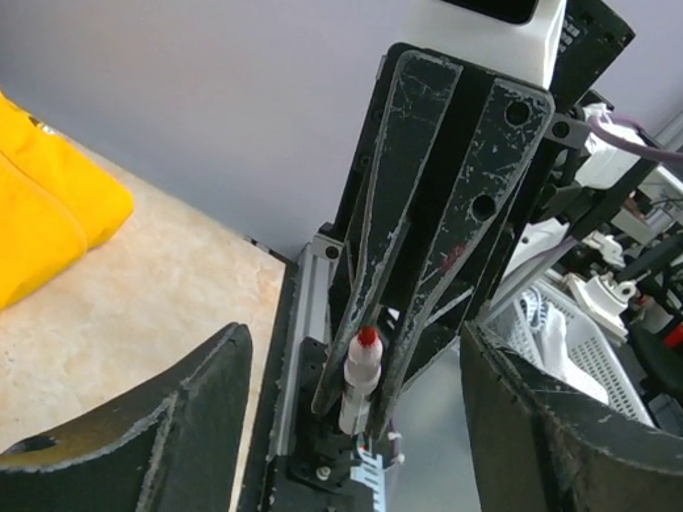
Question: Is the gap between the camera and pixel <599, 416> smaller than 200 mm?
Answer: yes

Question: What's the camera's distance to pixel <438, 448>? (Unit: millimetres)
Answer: 702

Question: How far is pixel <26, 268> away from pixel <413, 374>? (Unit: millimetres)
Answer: 409

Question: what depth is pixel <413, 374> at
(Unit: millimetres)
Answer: 199

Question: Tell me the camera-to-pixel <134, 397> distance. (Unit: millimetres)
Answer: 94

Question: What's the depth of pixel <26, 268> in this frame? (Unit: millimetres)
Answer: 483

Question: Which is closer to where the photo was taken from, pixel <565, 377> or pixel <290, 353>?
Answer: pixel <290, 353>

